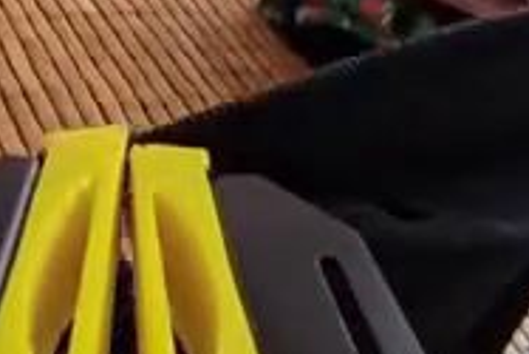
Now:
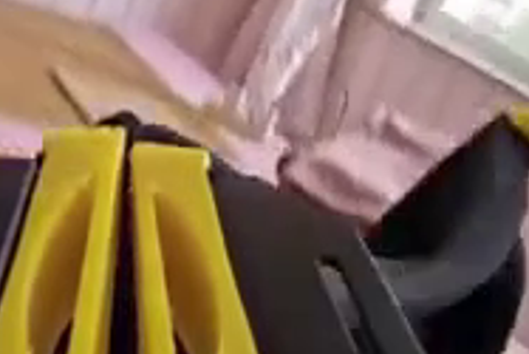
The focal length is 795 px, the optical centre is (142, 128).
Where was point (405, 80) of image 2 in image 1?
out of view
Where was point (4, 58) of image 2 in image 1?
out of view
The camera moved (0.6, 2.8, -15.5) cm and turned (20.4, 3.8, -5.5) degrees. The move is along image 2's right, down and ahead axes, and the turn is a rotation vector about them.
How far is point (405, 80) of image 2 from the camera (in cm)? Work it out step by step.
Same point in image 1: out of view, so can't triangulate
Depth ≈ 276.0 cm
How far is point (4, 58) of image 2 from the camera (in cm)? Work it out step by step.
Same point in image 1: out of view, so can't triangulate
Depth ≈ 199.0 cm
